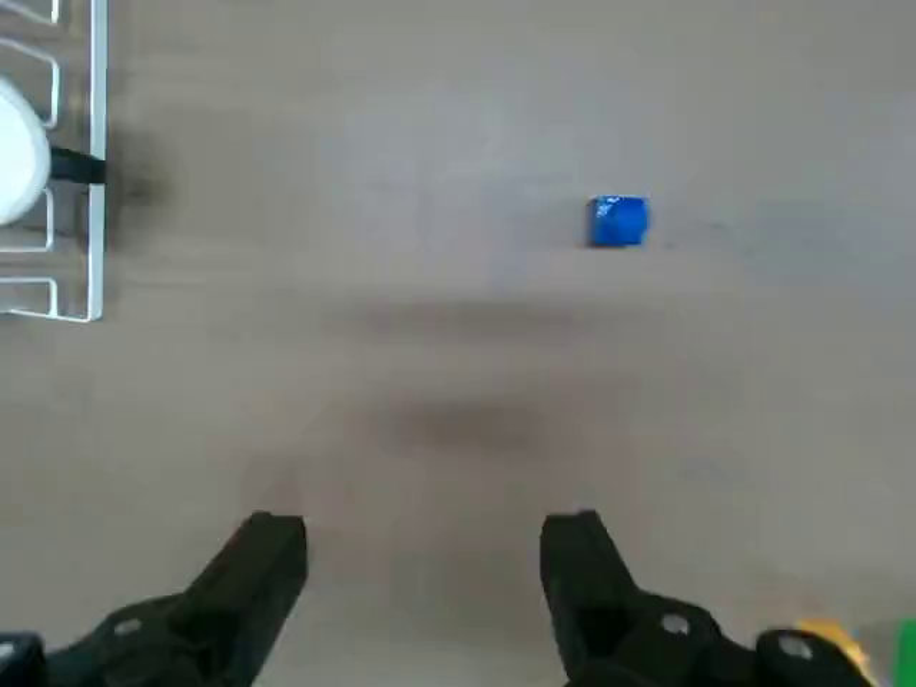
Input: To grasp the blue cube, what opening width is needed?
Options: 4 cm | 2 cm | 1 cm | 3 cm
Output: 4 cm
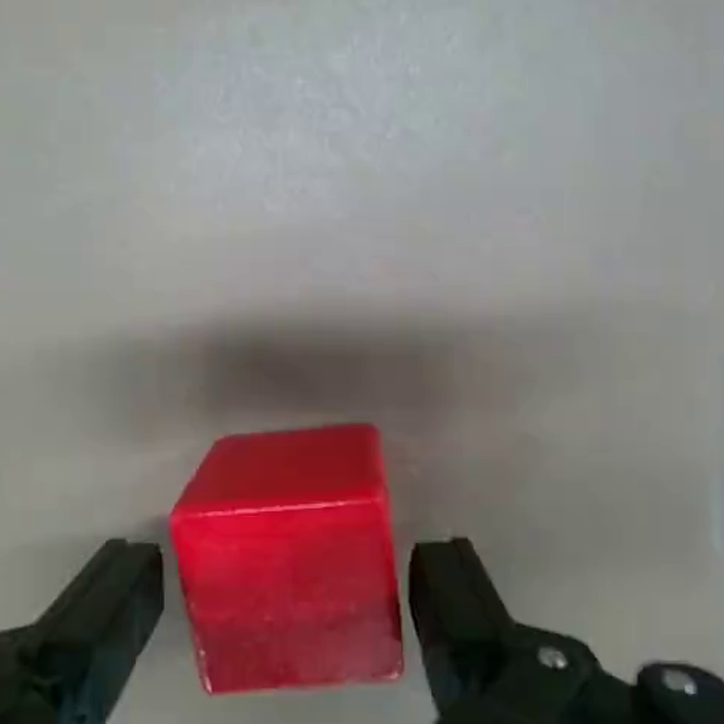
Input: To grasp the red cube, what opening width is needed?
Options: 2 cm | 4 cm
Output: 4 cm
